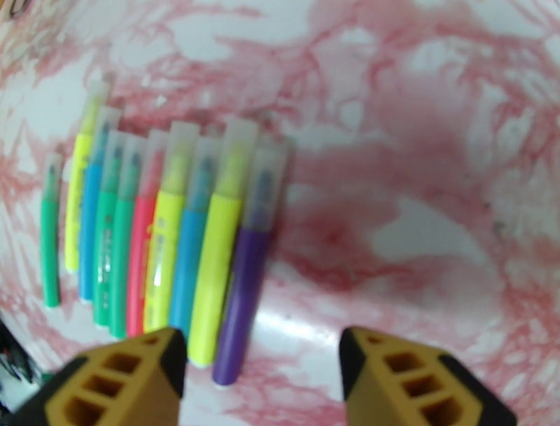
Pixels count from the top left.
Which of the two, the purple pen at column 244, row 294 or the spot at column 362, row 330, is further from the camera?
I'd go with the purple pen at column 244, row 294.

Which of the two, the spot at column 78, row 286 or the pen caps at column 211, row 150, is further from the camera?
I'd go with the spot at column 78, row 286.

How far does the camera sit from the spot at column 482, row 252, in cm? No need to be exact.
About 11 centimetres.

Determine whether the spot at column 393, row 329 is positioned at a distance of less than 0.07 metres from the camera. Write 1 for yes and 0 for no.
0

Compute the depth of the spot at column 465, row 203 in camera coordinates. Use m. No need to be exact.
It's about 0.11 metres away.

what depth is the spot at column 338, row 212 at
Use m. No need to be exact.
Estimated at 0.13 metres.

